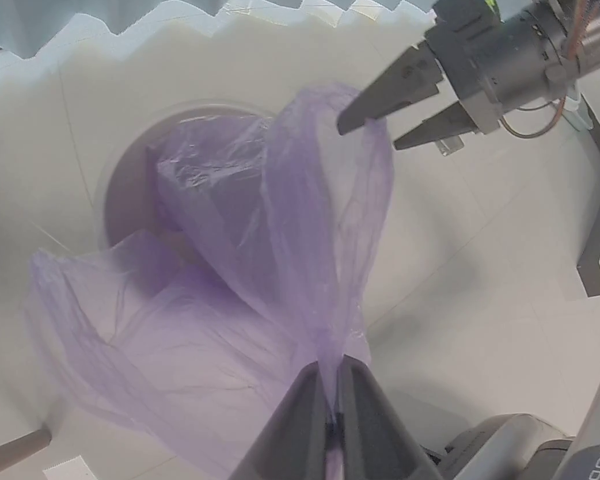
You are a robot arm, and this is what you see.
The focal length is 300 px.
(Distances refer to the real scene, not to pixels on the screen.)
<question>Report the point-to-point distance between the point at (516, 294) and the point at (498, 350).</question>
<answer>0.169 metres.</answer>
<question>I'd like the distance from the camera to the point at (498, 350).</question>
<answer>0.615 metres.</answer>
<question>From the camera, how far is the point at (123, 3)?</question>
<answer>0.417 metres.</answer>
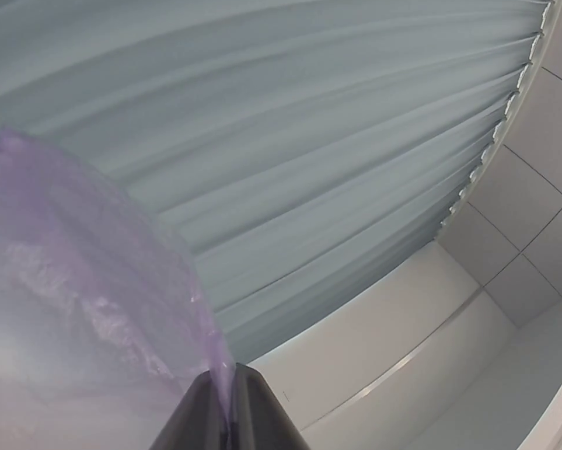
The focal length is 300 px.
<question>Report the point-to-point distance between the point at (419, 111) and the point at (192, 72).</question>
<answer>0.815 metres.</answer>
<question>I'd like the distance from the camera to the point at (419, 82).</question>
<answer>0.873 metres.</answer>
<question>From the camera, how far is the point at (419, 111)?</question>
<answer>0.987 metres.</answer>
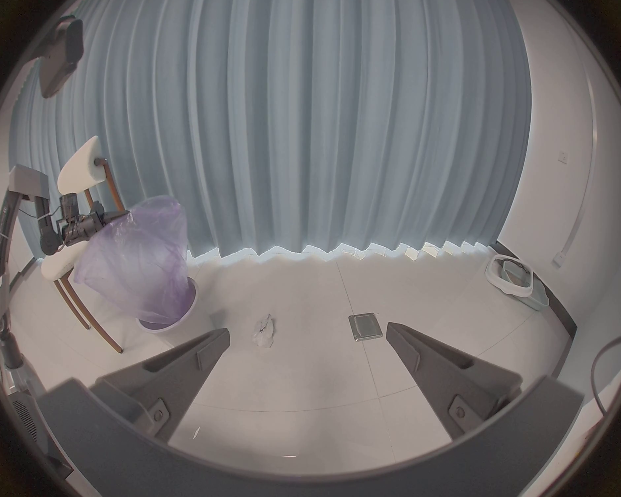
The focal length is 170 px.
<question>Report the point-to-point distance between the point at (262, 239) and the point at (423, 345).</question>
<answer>0.919 metres.</answer>
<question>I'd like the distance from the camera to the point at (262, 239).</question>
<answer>0.920 metres.</answer>
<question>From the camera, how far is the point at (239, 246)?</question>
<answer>0.967 metres.</answer>
